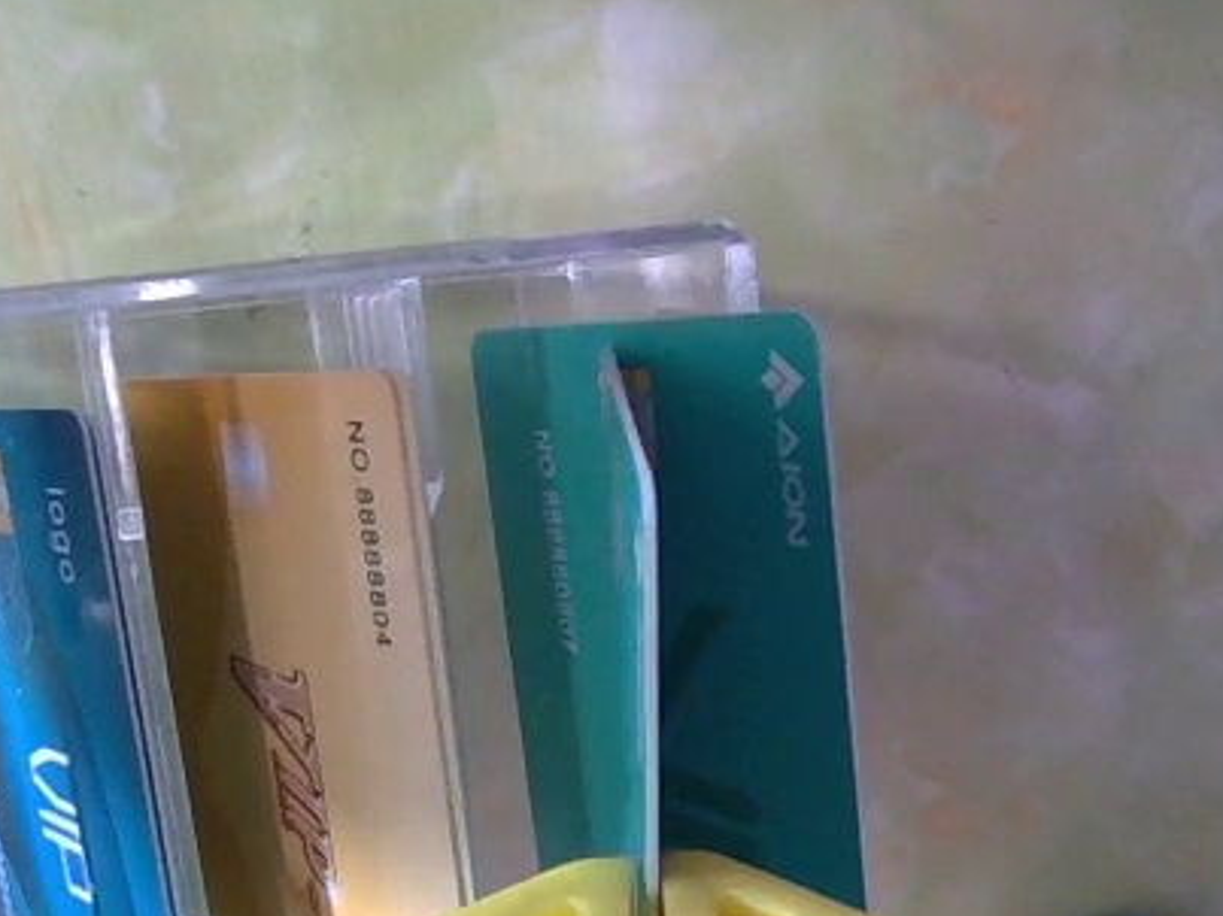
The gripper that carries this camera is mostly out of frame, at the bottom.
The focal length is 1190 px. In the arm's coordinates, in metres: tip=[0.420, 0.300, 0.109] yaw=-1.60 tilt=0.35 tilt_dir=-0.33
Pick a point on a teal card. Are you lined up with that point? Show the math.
Teal card: at (735, 599)
Where the gripper would land: (628, 836)
Gap right in the image: about 0.009 m
Gap up in the image: about 0.022 m
Image right, in the arm's axes = (cos(yaw), sin(yaw)) = (cos(-1.60), sin(-1.60)) = (-0.029, -1.000)
Image up, in the arm's axes = (-sin(yaw), cos(yaw)) = (1.000, -0.029)
Move = gap right * image right + gap up * image up = 0.009 * (-0.029, -1.000) + 0.022 * (1.000, -0.029) = (0.022, -0.010) m
Target = tip + move = (0.420, 0.300) + (0.022, -0.010) = (0.442, 0.290) m
Distance to move = sqrt(0.022^2 + (-0.010)^2) = 0.024 m
Lined up (within 0.02 m)? 0.024 >= 0.02, so no
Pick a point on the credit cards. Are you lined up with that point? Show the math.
Credit cards: at (286, 659)
Where the gripper would land: (628, 836)
Gap right in the image: about -0.036 m
Gap up in the image: about 0.008 m
Image right, in the arm's axes = (cos(yaw), sin(yaw)) = (cos(-1.60), sin(-1.60)) = (-0.029, -1.000)
Image up, in the arm's axes = (-sin(yaw), cos(yaw)) = (1.000, -0.029)
Move = gap right * image right + gap up * image up = -0.036 * (-0.029, -1.000) + 0.008 * (1.000, -0.029) = (0.009, 0.036) m
Target = tip + move = (0.420, 0.300) + (0.009, 0.036) = (0.429, 0.336) m
Distance to move = sqrt(0.009^2 + 0.036^2) = 0.037 m
Lined up (within 0.02 m)? 0.037 >= 0.02, so no
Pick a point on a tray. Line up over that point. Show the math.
Tray: at (286, 286)
Where the gripper would land: (628, 836)
Gap right in the image: about -0.032 m
Gap up in the image: about 0.050 m
Image right, in the arm's axes = (cos(yaw), sin(yaw)) = (cos(-1.60), sin(-1.60)) = (-0.029, -1.000)
Image up, in the arm's axes = (-sin(yaw), cos(yaw)) = (1.000, -0.029)
Move = gap right * image right + gap up * image up = -0.032 * (-0.029, -1.000) + 0.050 * (1.000, -0.029) = (0.051, 0.031) m
Target = tip + move = (0.420, 0.300) + (0.051, 0.031) = (0.471, 0.331) m
Distance to move = sqrt(0.051^2 + 0.031^2) = 0.060 m
Already lined up (within 0.02 m)? 0.060 >= 0.02, so no
